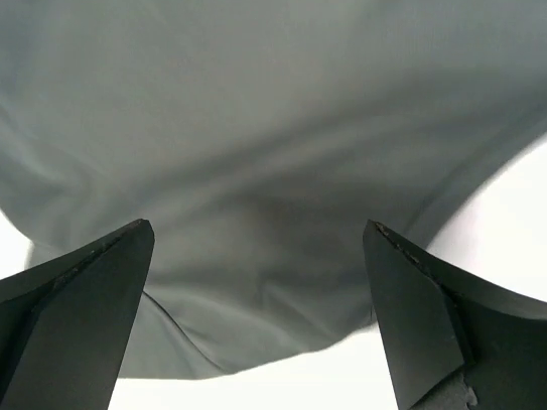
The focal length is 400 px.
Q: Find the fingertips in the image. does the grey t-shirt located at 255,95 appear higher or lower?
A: higher
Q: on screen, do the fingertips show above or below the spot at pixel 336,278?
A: above
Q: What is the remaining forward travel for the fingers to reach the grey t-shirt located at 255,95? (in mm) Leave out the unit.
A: 77
